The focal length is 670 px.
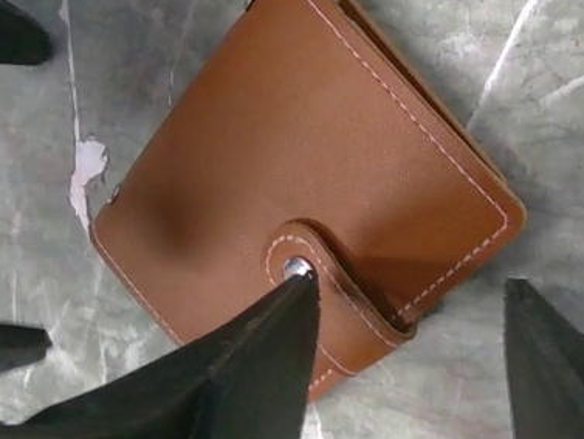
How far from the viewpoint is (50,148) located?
226 millimetres

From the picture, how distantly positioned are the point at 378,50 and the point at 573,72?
0.04m

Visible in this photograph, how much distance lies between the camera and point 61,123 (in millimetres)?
220

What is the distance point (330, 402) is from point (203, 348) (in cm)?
10.1

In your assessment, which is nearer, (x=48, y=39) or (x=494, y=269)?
(x=494, y=269)

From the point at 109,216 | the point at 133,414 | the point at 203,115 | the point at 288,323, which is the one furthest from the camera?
the point at 109,216

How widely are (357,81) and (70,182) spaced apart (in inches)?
4.59

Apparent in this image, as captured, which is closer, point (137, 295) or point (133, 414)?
point (133, 414)

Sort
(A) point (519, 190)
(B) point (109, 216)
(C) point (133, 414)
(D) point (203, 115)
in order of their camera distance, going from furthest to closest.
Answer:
1. (B) point (109, 216)
2. (D) point (203, 115)
3. (A) point (519, 190)
4. (C) point (133, 414)

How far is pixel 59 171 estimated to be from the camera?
22.7cm

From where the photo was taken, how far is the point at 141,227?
0.636 ft

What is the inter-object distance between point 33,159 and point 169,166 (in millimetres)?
71

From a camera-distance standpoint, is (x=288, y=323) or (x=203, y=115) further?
(x=203, y=115)

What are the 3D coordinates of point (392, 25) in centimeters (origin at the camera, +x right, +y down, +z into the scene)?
(2.3, -4.4, 15.0)

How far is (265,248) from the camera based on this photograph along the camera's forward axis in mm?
170

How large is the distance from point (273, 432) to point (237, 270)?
7.0cm

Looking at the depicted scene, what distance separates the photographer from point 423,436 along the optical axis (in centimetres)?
18.3

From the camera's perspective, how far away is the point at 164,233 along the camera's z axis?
0.622 feet

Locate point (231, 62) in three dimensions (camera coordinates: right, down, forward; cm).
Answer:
(-1.3, -3.6, 16.0)

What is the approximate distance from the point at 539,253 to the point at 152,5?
0.12 meters

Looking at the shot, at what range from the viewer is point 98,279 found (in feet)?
0.77

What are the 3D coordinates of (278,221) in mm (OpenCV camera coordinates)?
(-3, 0, 167)

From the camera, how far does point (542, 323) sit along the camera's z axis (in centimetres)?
10.4
